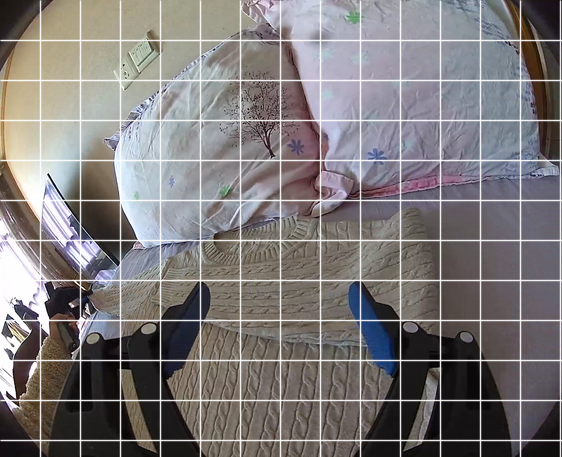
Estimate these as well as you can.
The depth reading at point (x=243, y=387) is 0.172 m.
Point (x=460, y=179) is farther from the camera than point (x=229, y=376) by 0.050 m.
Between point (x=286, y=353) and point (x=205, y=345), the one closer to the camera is point (x=286, y=353).
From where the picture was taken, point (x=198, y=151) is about 0.325 m away.
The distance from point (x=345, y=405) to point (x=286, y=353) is 0.079 m.
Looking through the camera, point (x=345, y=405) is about 0.127 m away.
